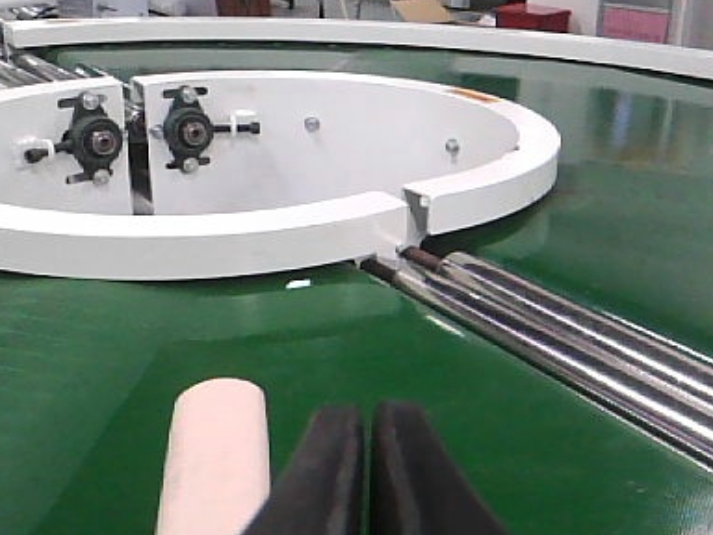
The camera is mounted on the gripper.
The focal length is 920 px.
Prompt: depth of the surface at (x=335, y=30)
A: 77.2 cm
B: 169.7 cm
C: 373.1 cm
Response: B: 169.7 cm

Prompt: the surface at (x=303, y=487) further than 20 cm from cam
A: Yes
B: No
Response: B: No

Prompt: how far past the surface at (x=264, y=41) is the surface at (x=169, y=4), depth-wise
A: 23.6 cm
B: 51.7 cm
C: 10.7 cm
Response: B: 51.7 cm

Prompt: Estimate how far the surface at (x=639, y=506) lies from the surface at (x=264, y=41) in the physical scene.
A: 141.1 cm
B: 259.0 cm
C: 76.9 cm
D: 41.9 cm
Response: A: 141.1 cm

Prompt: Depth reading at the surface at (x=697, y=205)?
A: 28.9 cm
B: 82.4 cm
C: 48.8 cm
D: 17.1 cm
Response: B: 82.4 cm

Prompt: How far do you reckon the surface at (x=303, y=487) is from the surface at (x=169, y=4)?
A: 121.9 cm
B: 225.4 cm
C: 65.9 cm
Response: B: 225.4 cm

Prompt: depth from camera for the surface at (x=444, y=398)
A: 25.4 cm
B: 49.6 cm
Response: B: 49.6 cm

